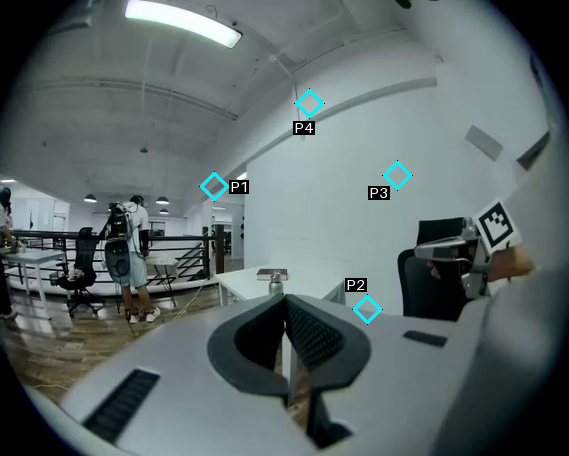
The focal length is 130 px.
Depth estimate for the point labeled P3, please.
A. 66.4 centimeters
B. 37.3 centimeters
A
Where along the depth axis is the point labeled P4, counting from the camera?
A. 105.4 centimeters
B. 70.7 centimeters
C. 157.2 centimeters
A
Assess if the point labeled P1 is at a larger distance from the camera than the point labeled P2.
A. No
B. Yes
B
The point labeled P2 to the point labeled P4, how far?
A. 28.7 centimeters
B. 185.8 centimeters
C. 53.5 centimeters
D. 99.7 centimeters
B
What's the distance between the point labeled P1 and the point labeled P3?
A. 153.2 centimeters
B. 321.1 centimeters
B
